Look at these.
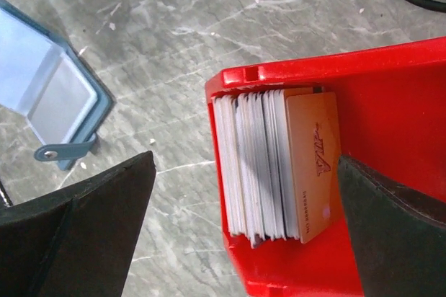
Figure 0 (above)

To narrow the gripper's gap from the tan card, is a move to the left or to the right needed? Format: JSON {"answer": "right"}
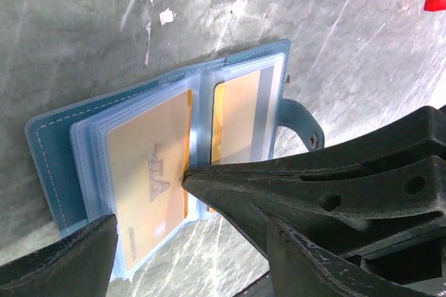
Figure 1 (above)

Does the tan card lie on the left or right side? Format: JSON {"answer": "left"}
